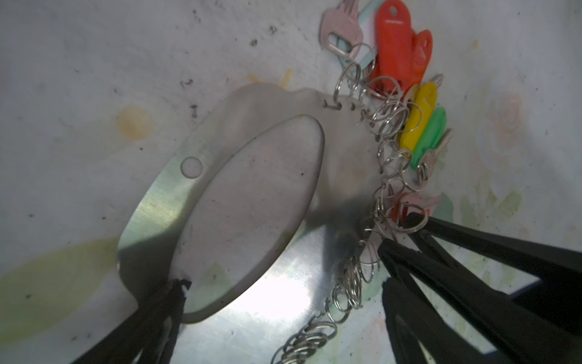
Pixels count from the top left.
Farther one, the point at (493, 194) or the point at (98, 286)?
The point at (493, 194)
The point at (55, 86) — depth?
7 cm
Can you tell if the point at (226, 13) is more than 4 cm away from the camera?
Yes
